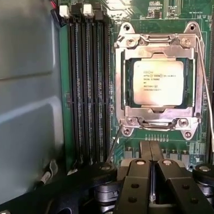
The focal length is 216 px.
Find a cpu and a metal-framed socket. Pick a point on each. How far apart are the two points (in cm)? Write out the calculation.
Cpu: pixel (158, 82), depth ≈ 18.6 cm
Metal-framed socket: pixel (157, 44), depth ≈ 18.3 cm
Offset across the image ≈ 3.2 cm
Depth offset = 18.6 − 18.3 = 0.3 cm
Distance = √(offset across the image² + depth offset²) = √(3.2² + 0.3²) = 3.2 cm
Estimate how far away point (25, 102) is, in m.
0.157
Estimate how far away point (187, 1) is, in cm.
18.0
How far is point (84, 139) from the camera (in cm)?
20.9
